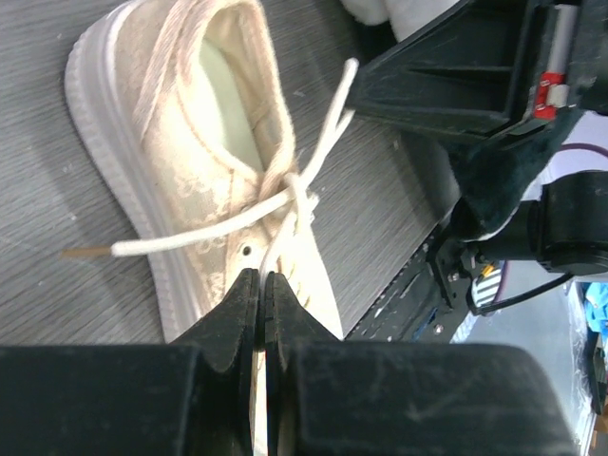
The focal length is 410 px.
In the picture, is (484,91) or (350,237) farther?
(350,237)

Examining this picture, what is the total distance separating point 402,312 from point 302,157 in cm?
17.3

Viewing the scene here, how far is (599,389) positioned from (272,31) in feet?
3.061

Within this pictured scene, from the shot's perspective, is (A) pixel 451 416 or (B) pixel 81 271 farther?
(B) pixel 81 271

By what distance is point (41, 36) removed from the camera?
0.579 ft

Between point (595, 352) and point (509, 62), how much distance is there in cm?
83.6

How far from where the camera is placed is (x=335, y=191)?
1.048 ft

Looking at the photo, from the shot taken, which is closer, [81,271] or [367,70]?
[81,271]

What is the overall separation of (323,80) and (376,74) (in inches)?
4.56

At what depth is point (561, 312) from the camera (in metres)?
0.706

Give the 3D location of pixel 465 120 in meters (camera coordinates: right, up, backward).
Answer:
(0.075, 0.051, -0.200)

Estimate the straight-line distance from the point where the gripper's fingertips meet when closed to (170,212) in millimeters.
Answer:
49

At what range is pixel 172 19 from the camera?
5.77 inches

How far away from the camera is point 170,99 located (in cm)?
15.0

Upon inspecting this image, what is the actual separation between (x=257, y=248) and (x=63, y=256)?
9.1cm

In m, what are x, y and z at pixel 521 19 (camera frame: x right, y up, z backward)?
(0.098, 0.094, -0.194)

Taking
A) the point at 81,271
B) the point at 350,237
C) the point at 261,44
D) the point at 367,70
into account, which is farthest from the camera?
the point at 350,237

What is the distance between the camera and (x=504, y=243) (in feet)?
1.401

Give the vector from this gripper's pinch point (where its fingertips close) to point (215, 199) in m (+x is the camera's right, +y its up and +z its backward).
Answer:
(-0.021, 0.030, -0.019)

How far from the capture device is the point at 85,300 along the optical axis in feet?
0.604

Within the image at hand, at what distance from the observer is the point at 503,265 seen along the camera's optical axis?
0.524 metres

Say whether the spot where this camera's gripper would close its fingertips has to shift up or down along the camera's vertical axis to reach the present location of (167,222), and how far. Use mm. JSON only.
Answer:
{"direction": "up", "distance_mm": 21}

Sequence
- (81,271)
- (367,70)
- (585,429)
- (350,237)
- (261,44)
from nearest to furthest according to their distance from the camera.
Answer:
(261,44) → (81,271) → (367,70) → (350,237) → (585,429)

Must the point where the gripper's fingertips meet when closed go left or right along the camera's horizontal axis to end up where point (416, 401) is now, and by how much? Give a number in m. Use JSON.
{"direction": "right", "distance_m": 0.025}

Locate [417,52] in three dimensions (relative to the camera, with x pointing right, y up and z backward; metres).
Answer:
(0.055, 0.086, -0.207)

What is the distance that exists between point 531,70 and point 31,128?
0.722 feet

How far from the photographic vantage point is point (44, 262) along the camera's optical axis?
172mm
